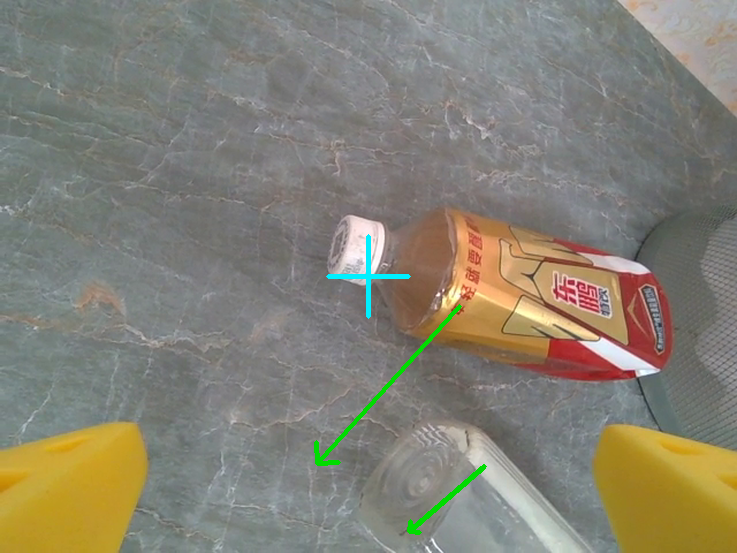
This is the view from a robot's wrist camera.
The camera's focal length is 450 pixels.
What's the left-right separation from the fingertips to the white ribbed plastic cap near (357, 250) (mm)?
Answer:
Left: 5 mm.
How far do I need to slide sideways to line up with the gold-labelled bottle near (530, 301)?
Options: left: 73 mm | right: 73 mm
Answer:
right: 73 mm
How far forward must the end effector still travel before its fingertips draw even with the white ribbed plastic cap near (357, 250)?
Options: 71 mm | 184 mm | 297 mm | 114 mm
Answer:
114 mm
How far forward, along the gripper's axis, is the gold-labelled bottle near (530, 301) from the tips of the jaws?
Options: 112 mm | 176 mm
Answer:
112 mm
